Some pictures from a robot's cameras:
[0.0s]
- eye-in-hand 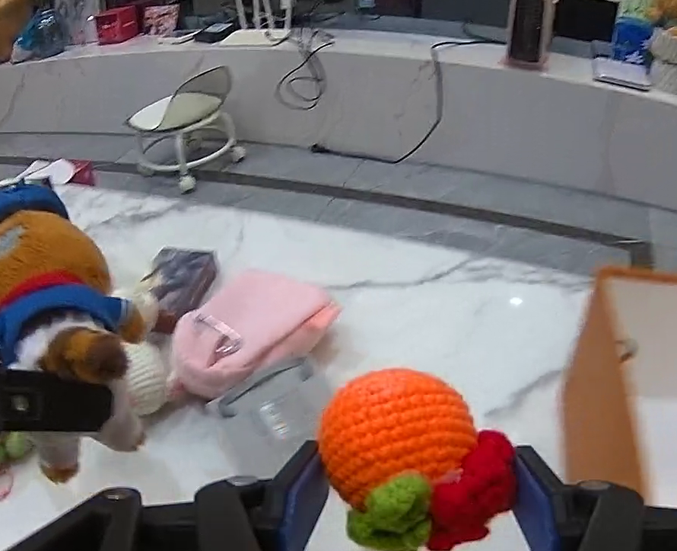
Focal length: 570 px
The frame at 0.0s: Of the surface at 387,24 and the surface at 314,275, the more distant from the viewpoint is the surface at 387,24.
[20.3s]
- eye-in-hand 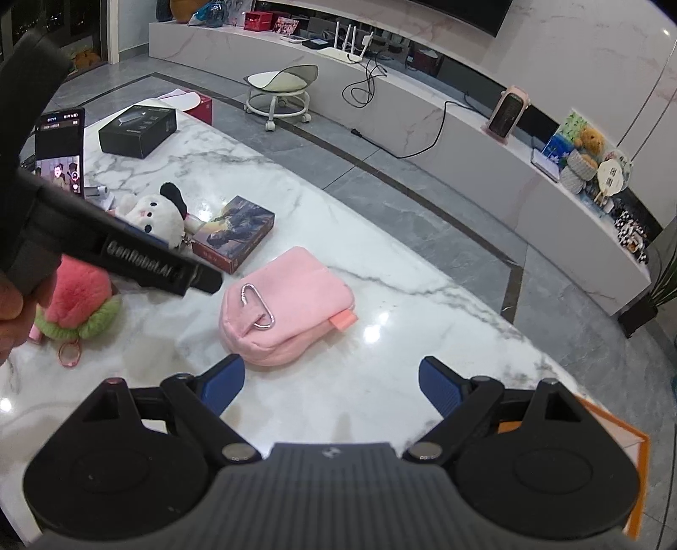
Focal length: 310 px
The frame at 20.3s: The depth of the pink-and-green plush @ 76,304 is 0.216m.
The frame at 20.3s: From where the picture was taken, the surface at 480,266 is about 1.050m away.
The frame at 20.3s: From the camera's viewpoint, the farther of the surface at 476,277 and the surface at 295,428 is the surface at 476,277.
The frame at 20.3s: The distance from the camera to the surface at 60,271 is 0.213m.
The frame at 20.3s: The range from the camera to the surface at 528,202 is 1.110m.
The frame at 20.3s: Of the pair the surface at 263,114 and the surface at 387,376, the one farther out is the surface at 263,114.
